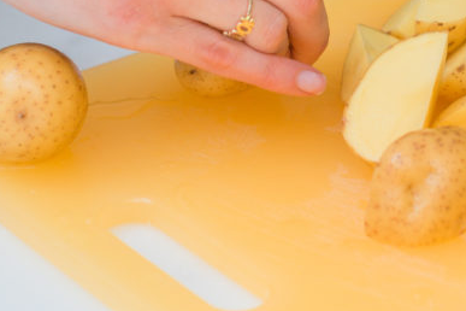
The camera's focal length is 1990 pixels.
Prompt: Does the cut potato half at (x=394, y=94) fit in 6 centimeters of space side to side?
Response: yes

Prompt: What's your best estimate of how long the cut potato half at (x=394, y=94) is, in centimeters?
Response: 6.6 centimeters

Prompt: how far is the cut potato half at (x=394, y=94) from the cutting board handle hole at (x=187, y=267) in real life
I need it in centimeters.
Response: 12.4 centimeters

